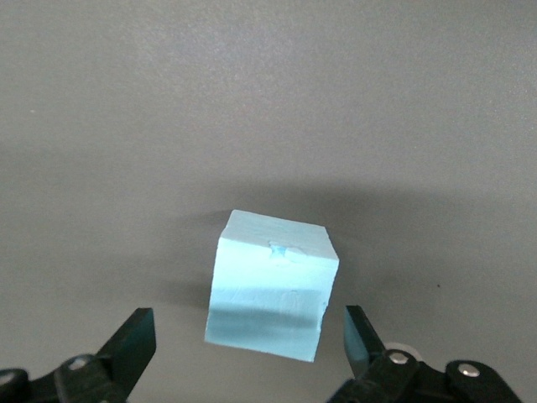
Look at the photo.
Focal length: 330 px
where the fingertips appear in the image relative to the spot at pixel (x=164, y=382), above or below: Above.
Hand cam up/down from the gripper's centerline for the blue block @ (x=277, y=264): Up.
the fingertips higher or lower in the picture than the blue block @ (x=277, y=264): Lower.
